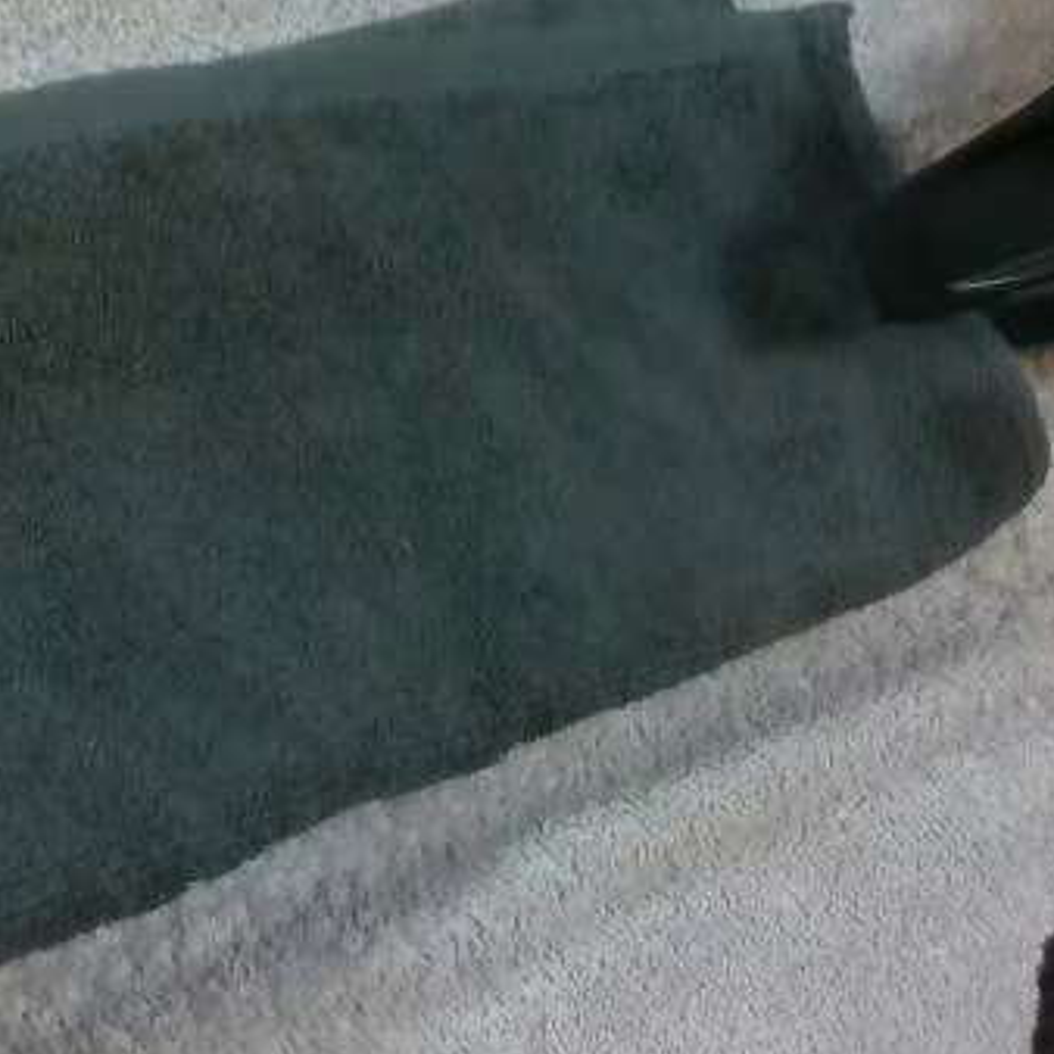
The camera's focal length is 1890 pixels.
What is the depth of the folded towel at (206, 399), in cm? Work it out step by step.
Physical span ≈ 14.0 cm
Endpoints: (85, 79), (359, 802)
Span in pixels = √((359 − 85)² + (802 − 79)²) = 773 px
Depth = focal length × physical span ÷ span in pixels = 1890 × 14.0 ÷ 773 = 34.2 cm
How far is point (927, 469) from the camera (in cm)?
40.1
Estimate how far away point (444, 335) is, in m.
0.361
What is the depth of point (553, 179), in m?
0.385
